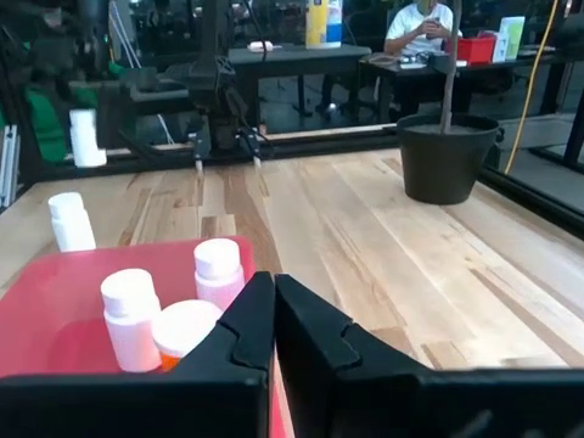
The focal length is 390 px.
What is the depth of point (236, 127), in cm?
72.7
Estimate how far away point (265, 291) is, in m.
0.089
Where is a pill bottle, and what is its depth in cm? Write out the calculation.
Position in the image: (215, 253)
Endpoints: (195, 276), (242, 273)
Span in pixels = √((242 - 195)² + (276 - 273)²) = 47 px
Real span ≈ 3.8 cm
Distance = focal length · real span / span in pixels = 390 · 3.8 / 47 = 31.5 cm
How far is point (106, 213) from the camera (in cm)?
59.6
